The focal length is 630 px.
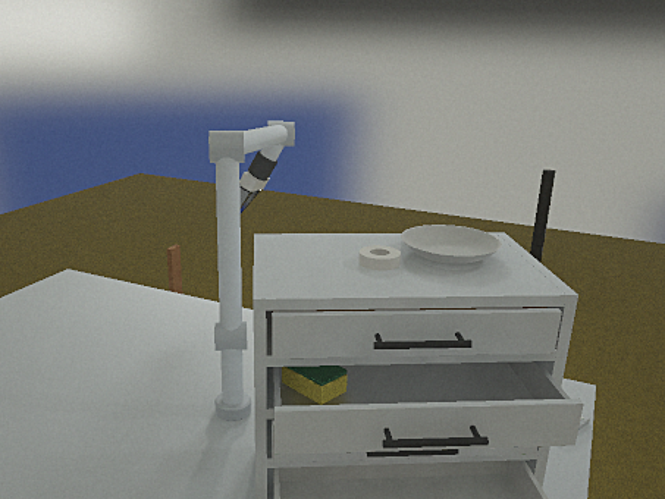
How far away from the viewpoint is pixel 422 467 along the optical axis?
1076mm

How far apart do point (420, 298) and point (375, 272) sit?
0.362 feet

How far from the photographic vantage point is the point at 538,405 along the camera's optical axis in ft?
2.82

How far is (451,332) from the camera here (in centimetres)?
92.2

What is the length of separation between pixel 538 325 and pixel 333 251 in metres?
0.35

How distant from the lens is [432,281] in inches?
38.23

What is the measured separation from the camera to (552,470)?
4.223 feet

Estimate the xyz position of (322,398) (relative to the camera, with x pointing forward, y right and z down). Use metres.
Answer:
(0.951, -0.016, 0.225)

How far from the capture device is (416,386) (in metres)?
1.02

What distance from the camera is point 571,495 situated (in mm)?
1219

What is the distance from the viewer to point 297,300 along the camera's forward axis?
891mm

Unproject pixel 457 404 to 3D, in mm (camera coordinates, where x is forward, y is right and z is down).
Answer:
(851, 167, 208)

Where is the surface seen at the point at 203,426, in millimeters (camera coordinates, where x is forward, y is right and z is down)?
(1377, -285, 391)

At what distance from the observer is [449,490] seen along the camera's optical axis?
105.2 centimetres

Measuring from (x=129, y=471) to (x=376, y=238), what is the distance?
2.188 ft
